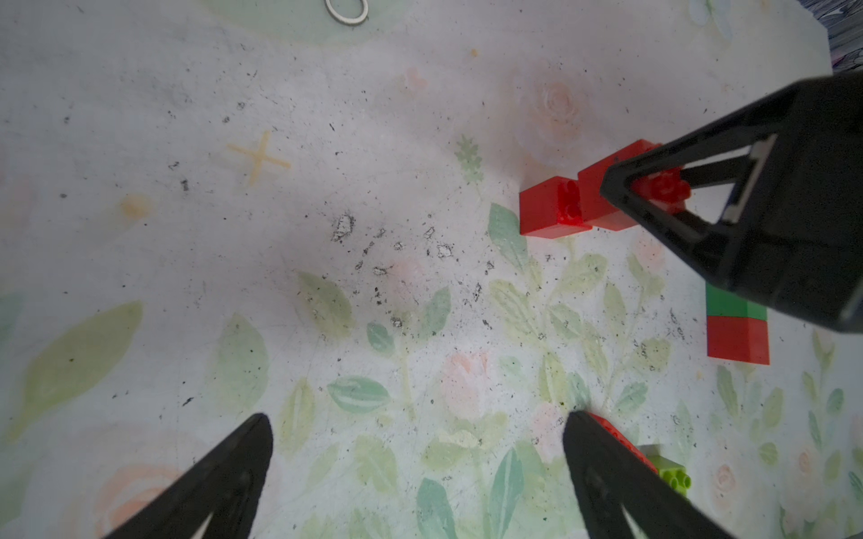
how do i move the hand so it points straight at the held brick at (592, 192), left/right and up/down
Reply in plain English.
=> Move the gripper 10.2 cm right and 4.0 cm up.
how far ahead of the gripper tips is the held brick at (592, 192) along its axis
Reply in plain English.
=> Approximately 11.8 cm.
